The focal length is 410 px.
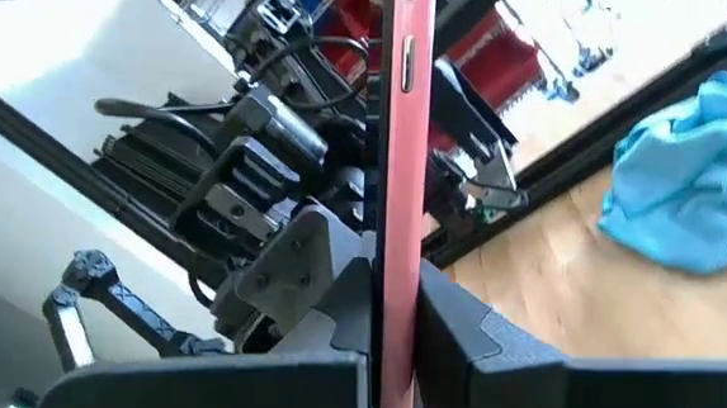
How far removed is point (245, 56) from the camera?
0.402m

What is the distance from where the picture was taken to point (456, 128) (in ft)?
2.466

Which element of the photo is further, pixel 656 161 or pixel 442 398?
pixel 656 161

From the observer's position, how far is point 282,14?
43.9 cm

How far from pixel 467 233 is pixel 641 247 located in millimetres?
227

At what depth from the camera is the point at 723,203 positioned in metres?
0.312

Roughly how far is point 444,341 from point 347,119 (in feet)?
0.845

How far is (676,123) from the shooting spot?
354 mm

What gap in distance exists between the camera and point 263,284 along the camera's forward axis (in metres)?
0.183

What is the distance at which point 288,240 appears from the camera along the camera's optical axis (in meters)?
0.179

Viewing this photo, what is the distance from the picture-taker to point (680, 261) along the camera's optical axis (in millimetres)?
318

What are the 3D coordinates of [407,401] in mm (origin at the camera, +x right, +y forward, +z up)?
(10, 88, -42)

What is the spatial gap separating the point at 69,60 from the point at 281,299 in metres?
3.774

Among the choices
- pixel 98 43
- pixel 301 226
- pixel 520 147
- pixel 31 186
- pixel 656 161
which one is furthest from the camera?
pixel 98 43

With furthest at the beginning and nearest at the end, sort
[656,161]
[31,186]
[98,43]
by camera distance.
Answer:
[98,43] → [31,186] → [656,161]

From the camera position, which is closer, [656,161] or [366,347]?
[366,347]

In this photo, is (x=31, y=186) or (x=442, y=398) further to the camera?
(x=31, y=186)

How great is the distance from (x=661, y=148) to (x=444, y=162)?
0.760ft

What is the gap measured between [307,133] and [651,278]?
0.991 ft

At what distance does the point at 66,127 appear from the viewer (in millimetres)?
3136

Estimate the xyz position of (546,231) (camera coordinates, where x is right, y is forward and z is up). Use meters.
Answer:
(0.211, 0.477, -0.032)

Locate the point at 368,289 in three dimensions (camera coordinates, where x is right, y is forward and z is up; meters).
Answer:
(0.001, 0.085, -0.018)

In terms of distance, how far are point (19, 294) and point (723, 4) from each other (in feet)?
11.423
